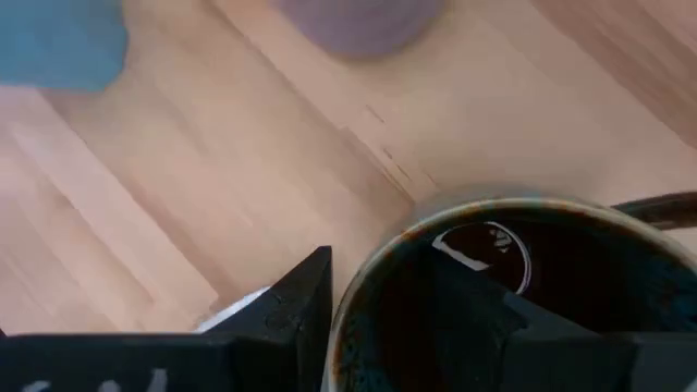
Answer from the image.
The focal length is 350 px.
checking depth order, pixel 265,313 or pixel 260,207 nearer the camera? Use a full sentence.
Of pixel 260,207 and pixel 265,313, the one nearer the lens is pixel 265,313.

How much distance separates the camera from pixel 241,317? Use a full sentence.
Judging by eye, pixel 241,317 is 6.4cm from the camera.

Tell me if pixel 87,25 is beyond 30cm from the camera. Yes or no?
no

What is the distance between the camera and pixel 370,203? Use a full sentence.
Along the camera's viewing axis, pixel 370,203 is 20.8cm out.

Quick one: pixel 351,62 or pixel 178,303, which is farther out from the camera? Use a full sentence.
Seen from the camera, of pixel 178,303 and pixel 351,62 the further one is pixel 178,303.

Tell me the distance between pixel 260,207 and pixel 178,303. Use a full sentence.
Pixel 260,207 and pixel 178,303 are 9.9cm apart.

